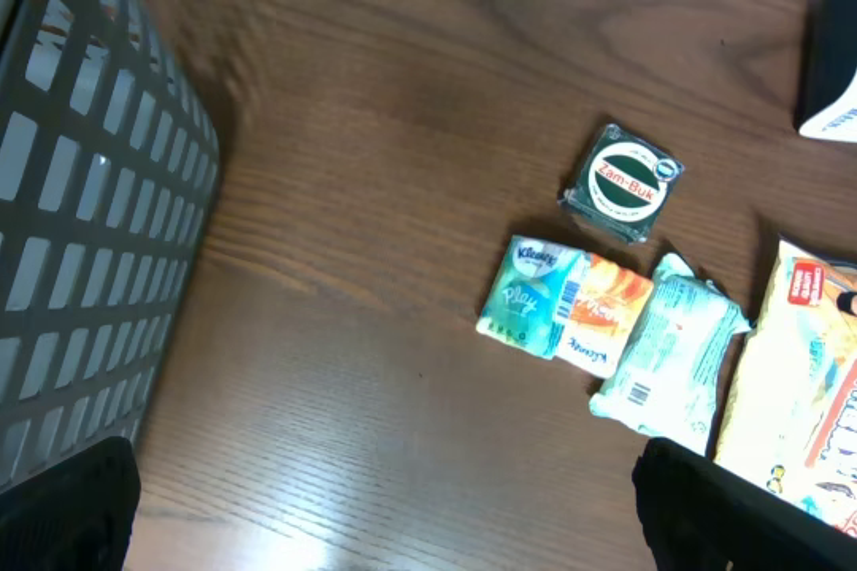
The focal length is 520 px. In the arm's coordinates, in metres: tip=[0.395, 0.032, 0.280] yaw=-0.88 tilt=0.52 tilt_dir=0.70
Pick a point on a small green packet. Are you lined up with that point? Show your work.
Small green packet: pixel (629, 173)
Spot straight below the gripper: (379, 357)
Error right in the image ≈ 0.172 m
Error up in the image ≈ 0.131 m
Image right, in the arm's axes = (cos(yaw), sin(yaw)) = (cos(-0.88), sin(-0.88)) = (0.637, -0.771)
Image up, in the arm's axes = (-sin(yaw), cos(yaw)) = (0.771, 0.637)
Move = error right × image right + error up × image up = 0.172 × (0.637, -0.771) + 0.131 × (0.771, 0.637) = (0.211, -0.049) m
New position = tip + move = (0.395, 0.032) + (0.211, -0.049) = (0.606, -0.017) m
Distance to move = √(0.211² + (-0.049)²) = 0.217 m
Lined up (within 0.02 m)? 0.217 ≥ 0.02, so no
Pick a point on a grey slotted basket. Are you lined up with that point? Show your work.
Grey slotted basket: pixel (23, 332)
Spot straight below the gripper: (379, 357)
Error right in the image ≈ -0.132 m
Error up in the image ≈ 0.021 m
Image right, in the arm's axes = (cos(yaw), sin(yaw)) = (cos(-0.88), sin(-0.88)) = (0.637, -0.771)
Image up, in the arm's axes = (-sin(yaw), cos(yaw)) = (0.771, 0.637)
Move = error right × image right + error up × image up = -0.132 × (0.637, -0.771) + 0.021 × (0.771, 0.637) = (-0.068, 0.115) m
New position = tip + move = (0.395, 0.032) + (-0.068, 0.115) = (0.327, 0.147) m
Distance to move = √((-0.068)² + 0.115²) = 0.134 m
Lined up (within 0.02 m)? 0.134 ≥ 0.02, so no
